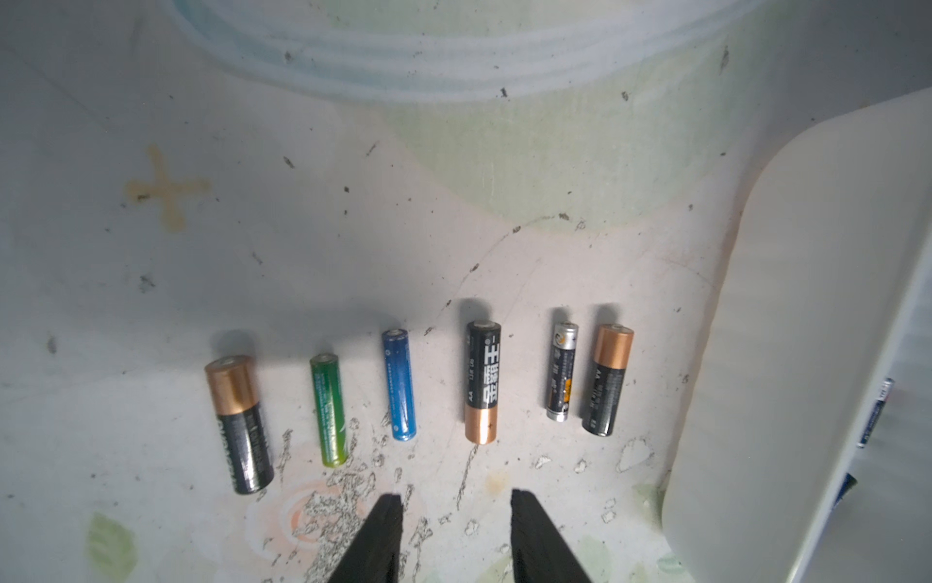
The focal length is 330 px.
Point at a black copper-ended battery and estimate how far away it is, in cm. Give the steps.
Pixel: (613, 343)
Edge pixels: (593, 434), (617, 324)
Size in pixels = √((617 − 593)² + (434 − 324)²) = 113 px
Real size ≈ 5.0 cm
Depth = focal length × real size ÷ size in pixels = 330 × 5.0 ÷ 113 = 14.6 cm
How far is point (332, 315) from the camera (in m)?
0.128
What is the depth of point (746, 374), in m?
0.138
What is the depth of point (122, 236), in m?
0.108
